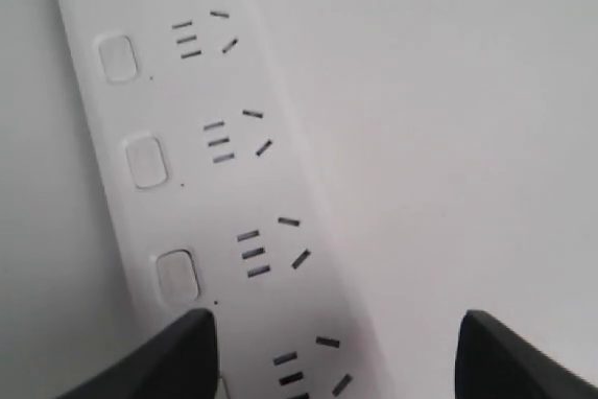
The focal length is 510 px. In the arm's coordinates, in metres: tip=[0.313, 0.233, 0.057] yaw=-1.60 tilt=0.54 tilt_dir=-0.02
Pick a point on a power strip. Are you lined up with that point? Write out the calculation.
Power strip: pixel (222, 232)
Spot straight below the gripper: (332, 361)
Gap right in the picture ≈ -0.037 m
Gap up in the picture ≈ 0.041 m
Picture right, in the arm's axes = (cos(yaw), sin(yaw)) = (cos(-1.60), sin(-1.60)) = (-0.029, -1.000)
Picture up, in the arm's axes = (-sin(yaw), cos(yaw)) = (1.000, -0.029)
Move = gap right × picture right + gap up × picture up = -0.037 × (-0.029, -1.000) + 0.041 × (1.000, -0.029) = (0.042, 0.036) m
Target = tip + move = (0.313, 0.233) + (0.042, 0.036) = (0.355, 0.269) m
Length of the move = √(0.042² + 0.036²) = 0.055 m
Lined up (within 0.02 m)? 0.055 ≥ 0.02, so no
